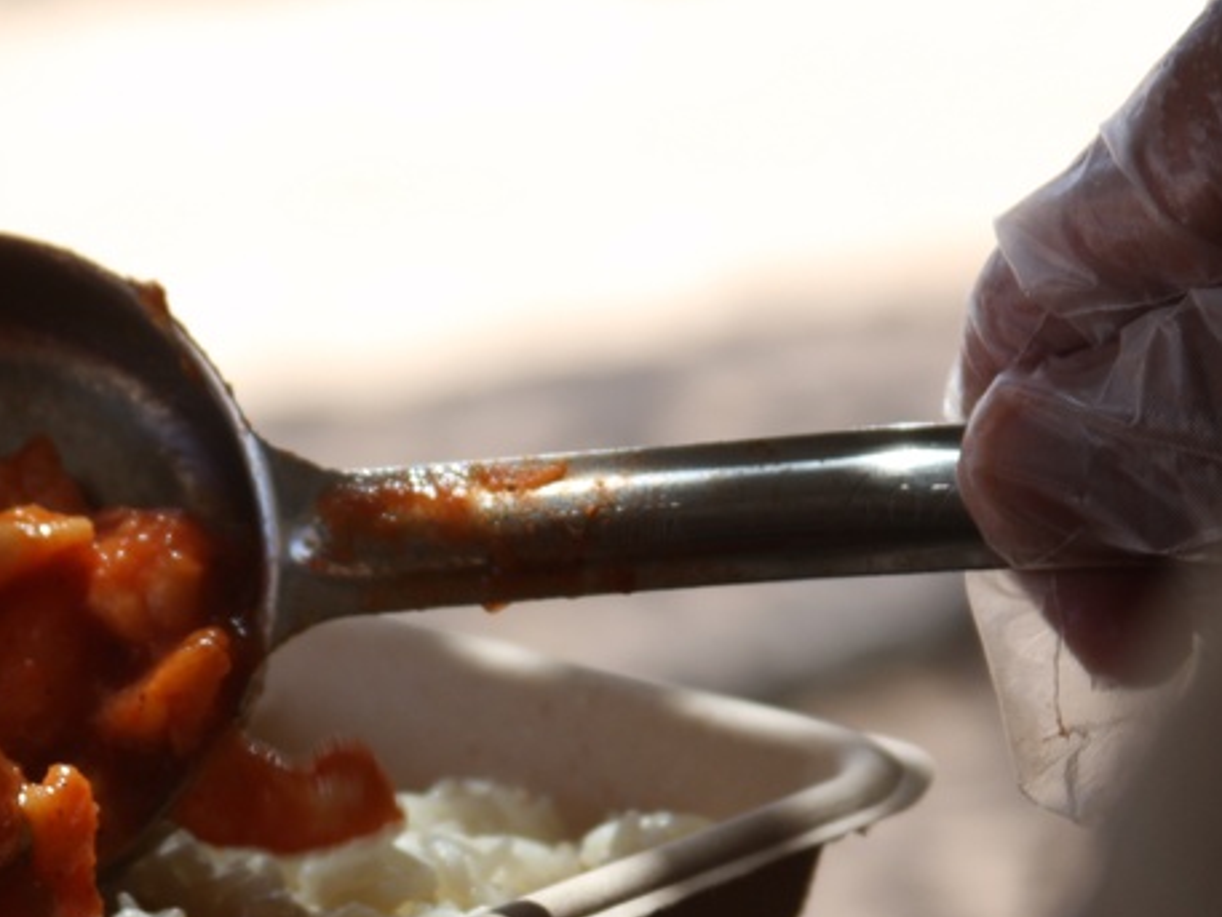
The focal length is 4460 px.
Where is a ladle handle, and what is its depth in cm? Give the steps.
Location: (624, 522)
Endpoints: (282, 549), (961, 501)
Size in the image = √((961 - 282)² + (549 - 501)²) = 681 px
Physical size ≈ 9.7 cm
Distance = focal length × physical size / size in the image = 4460 × 9.7 / 681 = 63.5 cm
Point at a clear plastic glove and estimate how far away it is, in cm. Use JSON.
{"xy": [1180, 324], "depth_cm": 63.8}
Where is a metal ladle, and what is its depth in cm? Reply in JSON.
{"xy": [164, 434], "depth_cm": 66.2}
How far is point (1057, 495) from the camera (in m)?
0.629
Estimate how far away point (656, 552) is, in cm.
63.2
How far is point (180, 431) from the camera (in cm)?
66.1
